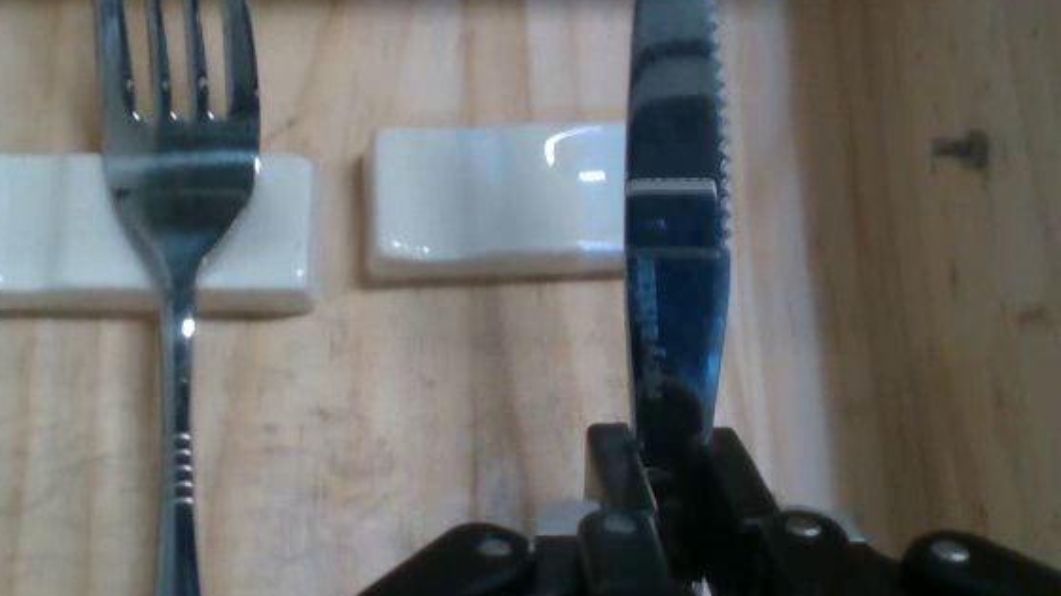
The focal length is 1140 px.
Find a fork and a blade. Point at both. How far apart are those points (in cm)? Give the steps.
Fork: pixel (180, 173), depth ≈ 23.9 cm
Blade: pixel (676, 210), depth ≈ 17.3 cm
Difference across the image ≈ 9.2 cm
Depth difference = 23.9 - 17.3 = 6.6 cm
Total distance = √(difference across the image² + depth difference²) = √(9.2² + 6.6²) = 11.3 cm
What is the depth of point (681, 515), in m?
0.172
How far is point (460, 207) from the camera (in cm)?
25.1
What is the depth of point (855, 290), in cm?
26.8
